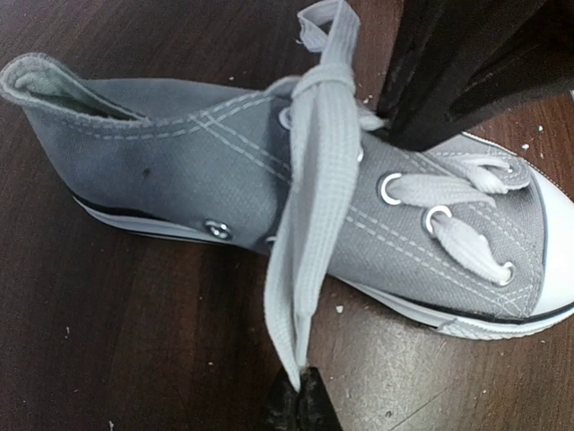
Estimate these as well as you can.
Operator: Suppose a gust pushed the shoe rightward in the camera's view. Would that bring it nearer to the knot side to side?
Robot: no
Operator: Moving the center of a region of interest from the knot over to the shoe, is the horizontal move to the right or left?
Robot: right
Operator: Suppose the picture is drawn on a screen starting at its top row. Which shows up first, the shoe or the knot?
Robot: the knot
